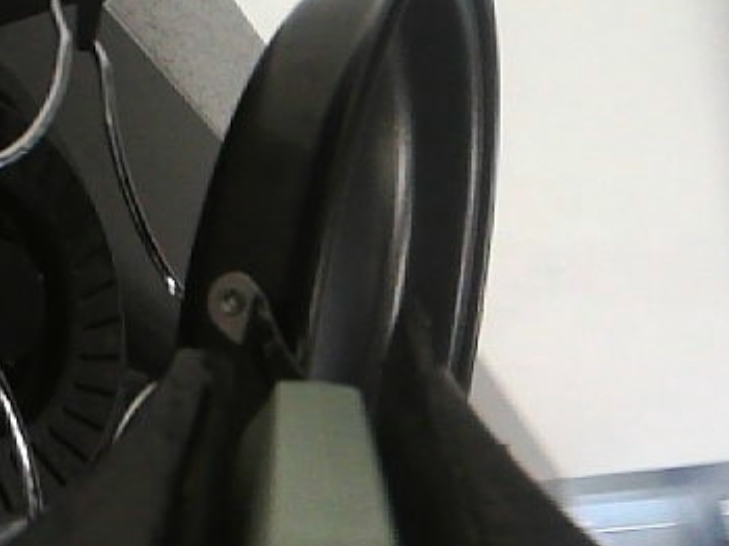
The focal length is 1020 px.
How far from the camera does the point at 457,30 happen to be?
0.822 ft

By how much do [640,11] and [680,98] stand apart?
0.285ft

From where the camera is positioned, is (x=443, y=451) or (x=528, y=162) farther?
(x=528, y=162)

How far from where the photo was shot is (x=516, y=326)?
0.91 meters

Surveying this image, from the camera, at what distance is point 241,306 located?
14.5 cm

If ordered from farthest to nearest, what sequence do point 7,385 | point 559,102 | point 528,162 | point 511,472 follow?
1. point 528,162
2. point 559,102
3. point 7,385
4. point 511,472

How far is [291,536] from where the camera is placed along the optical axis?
3.40 inches

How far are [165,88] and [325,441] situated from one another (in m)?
0.37

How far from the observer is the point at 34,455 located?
263 millimetres

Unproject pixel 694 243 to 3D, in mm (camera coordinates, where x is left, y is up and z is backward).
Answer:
(-248, 23, -782)

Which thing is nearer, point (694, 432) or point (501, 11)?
point (501, 11)

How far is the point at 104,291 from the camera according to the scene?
12.02 inches

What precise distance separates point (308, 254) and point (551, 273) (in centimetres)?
69.4

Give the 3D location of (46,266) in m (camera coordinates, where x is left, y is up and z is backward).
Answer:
(0.090, 0.002, -0.286)

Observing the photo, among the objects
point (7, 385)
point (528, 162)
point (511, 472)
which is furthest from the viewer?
point (528, 162)

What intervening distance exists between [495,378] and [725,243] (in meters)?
0.29

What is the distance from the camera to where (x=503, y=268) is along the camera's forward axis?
0.82 metres

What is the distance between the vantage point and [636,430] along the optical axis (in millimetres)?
1123

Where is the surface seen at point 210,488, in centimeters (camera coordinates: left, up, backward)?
(1.5, -2.1, -9.9)

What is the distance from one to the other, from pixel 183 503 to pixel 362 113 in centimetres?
8.5

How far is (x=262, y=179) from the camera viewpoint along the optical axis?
0.501ft

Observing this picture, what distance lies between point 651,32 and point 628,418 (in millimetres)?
598
